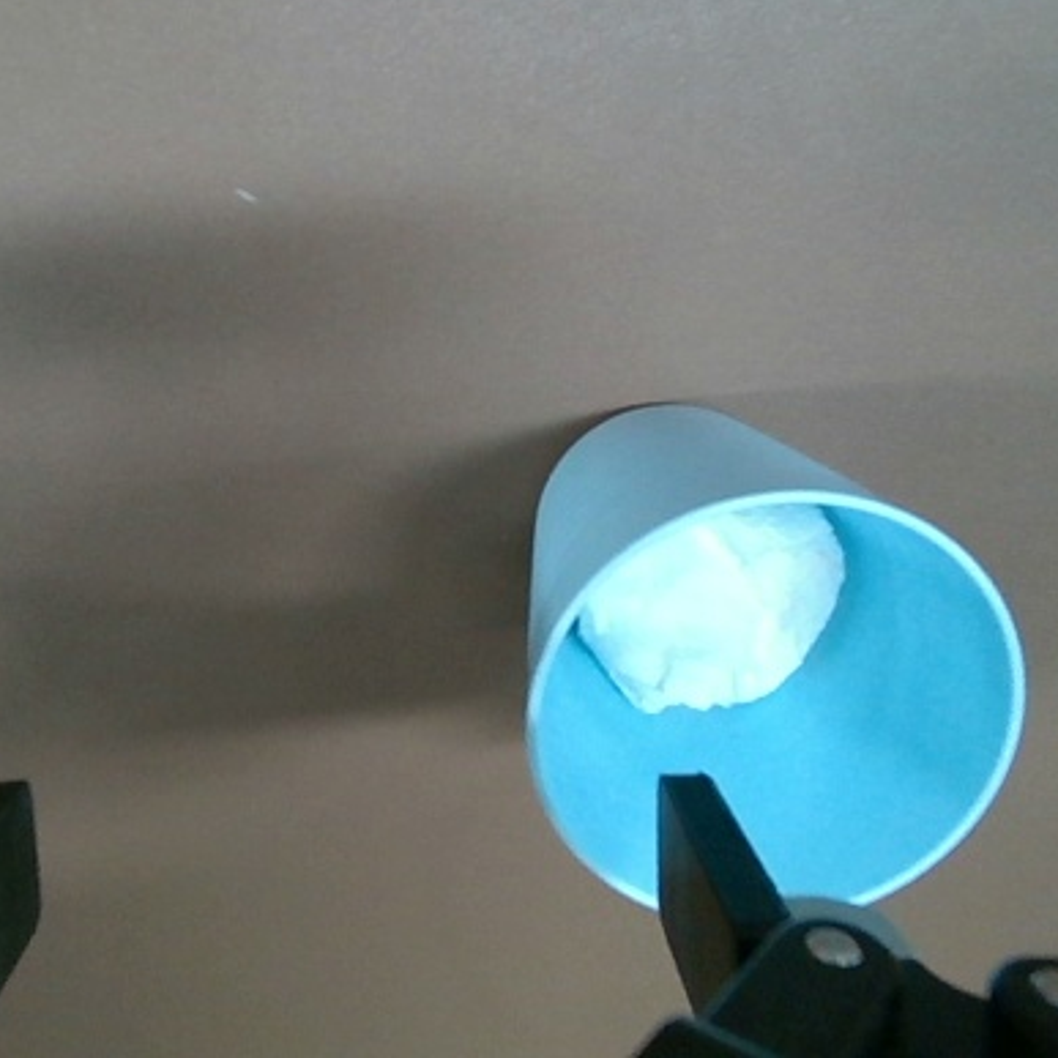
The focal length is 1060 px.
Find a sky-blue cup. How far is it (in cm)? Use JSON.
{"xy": [859, 769], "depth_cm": 18.0}
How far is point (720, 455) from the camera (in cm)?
18.2
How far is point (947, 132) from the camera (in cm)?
21.1
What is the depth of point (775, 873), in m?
0.171
